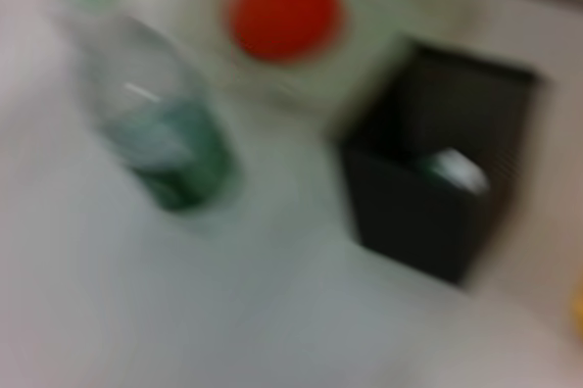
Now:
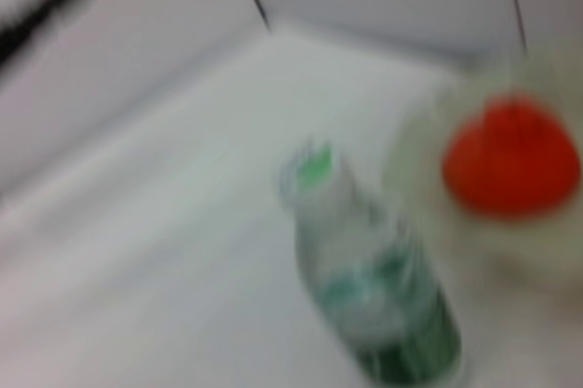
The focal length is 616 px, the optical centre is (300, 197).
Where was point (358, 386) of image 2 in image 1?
[147, 206]
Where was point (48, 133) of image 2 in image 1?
out of view
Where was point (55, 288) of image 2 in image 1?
out of view
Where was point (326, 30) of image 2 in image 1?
out of view
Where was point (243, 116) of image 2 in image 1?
out of view
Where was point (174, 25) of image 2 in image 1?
out of view
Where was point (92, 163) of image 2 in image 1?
out of view
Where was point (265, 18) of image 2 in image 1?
out of view
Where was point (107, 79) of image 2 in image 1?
out of view
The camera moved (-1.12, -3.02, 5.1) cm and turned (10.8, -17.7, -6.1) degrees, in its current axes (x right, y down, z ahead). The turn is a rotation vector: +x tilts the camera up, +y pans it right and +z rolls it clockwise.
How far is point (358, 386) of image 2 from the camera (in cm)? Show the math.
Same point in image 1: (147, 206)
Lens distortion: small
Without the rotation = (147, 206) rotated by (-10.8, 17.7, 6.1) degrees = (333, 316)
Parallax in y = 316 - 386 = -70 px
Pixels from centre = 316 - 197 = 119 px
Depth = (focal length · move down - pixels from centre · move ahead) / parallax = (616 · (-3.02) - 119 · 5.1) / (-70) = (-1860.32 - 606.9) / (-70) = -2467.22 / (-70) = 35.2 cm
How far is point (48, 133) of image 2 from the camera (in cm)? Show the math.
Same point in image 1: out of view, so can't triangulate
Estimated depth ≈ 72.5 cm
